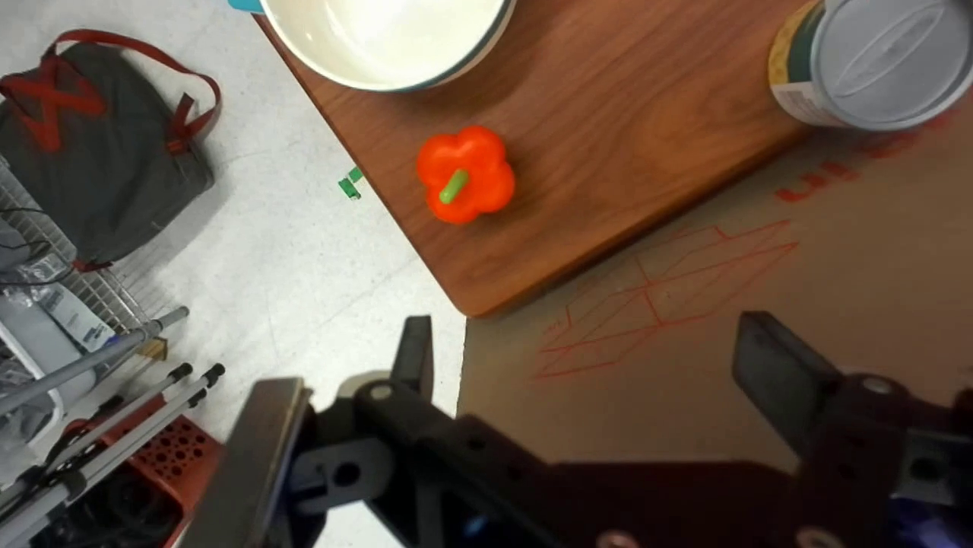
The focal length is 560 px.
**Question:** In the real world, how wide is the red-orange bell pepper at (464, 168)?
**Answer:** about 4.1cm

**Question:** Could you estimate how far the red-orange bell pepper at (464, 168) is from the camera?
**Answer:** about 26.9cm

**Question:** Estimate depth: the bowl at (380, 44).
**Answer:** about 30.9cm

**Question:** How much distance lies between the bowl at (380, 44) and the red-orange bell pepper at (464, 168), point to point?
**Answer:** about 9.9cm

